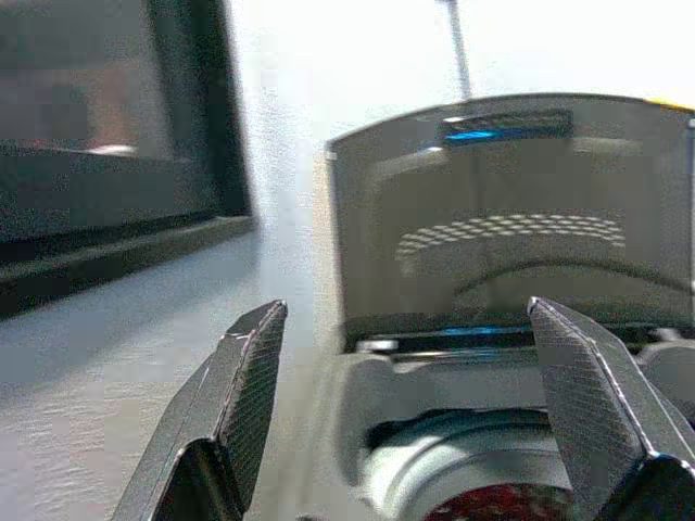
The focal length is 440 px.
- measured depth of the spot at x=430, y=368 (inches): 21.9
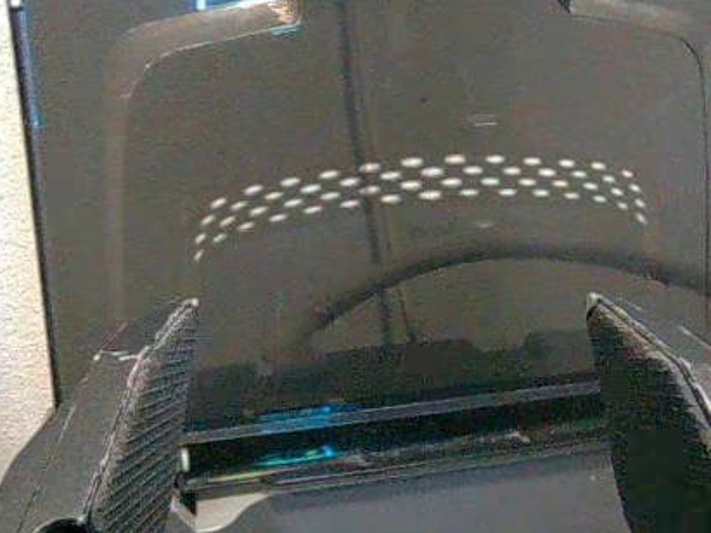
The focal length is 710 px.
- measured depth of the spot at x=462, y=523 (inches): 16.7
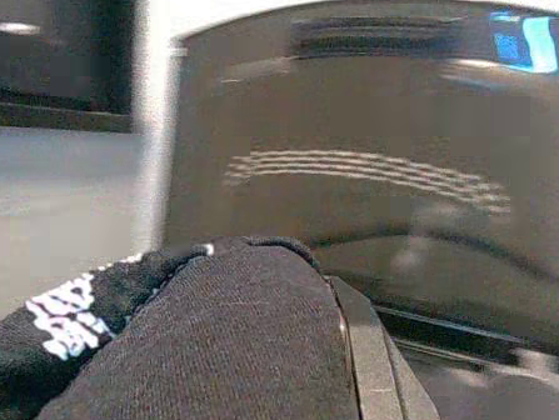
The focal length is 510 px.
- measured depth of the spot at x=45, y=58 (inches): 25.0
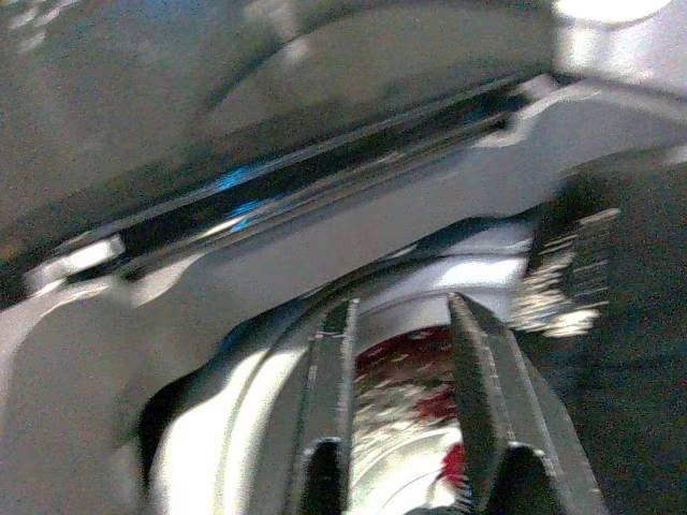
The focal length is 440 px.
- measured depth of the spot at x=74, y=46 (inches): 8.8
